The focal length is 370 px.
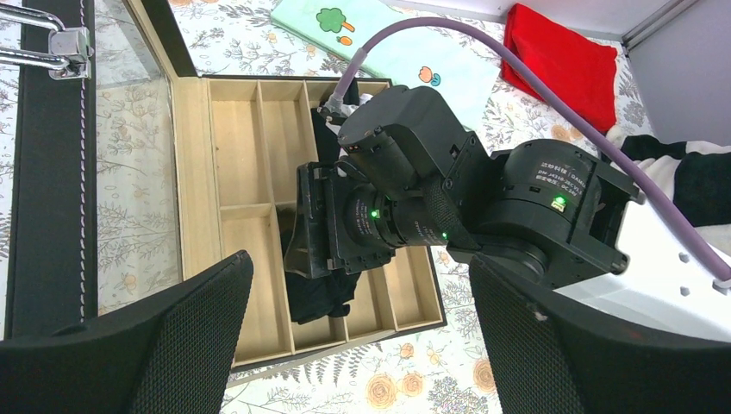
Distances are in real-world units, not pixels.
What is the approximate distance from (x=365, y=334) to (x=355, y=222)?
0.184 meters

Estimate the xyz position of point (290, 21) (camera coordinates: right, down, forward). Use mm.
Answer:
(-114, -280, 545)

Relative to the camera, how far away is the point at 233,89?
0.460m

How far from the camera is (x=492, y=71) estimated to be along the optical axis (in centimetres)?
64.0

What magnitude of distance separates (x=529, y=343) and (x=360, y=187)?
0.233m

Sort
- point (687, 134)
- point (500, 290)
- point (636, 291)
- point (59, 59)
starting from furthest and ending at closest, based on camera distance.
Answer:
point (687, 134) > point (636, 291) > point (59, 59) > point (500, 290)

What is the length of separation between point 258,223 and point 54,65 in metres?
0.304

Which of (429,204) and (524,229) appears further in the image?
(429,204)

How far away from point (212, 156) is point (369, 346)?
0.940 ft

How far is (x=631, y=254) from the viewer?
19.6cm

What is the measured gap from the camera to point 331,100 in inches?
12.86

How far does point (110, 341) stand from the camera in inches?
2.65

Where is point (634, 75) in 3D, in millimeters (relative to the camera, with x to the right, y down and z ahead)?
(608, -308, 833)

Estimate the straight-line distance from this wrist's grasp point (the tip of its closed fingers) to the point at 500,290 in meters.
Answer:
0.055

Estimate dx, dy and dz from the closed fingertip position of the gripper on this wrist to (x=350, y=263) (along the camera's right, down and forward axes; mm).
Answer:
(-12, 27, 171)

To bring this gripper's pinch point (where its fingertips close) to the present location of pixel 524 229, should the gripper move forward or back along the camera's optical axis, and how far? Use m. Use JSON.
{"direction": "forward", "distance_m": 0.044}

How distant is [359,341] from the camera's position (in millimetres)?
421

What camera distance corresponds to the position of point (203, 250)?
379mm

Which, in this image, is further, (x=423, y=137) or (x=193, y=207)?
(x=193, y=207)

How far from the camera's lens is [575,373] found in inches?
2.94

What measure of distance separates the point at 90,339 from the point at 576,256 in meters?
0.199

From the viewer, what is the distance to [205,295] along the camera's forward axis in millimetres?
106

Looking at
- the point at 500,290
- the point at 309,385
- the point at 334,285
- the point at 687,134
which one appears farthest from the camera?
the point at 687,134

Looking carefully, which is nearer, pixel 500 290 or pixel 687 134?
pixel 500 290

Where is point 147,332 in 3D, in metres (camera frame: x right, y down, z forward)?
(-0.047, 0.026, 0.078)

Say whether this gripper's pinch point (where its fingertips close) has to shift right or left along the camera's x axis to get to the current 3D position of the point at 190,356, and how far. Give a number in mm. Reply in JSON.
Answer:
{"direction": "left", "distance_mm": 44}

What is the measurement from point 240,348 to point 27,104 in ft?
1.045
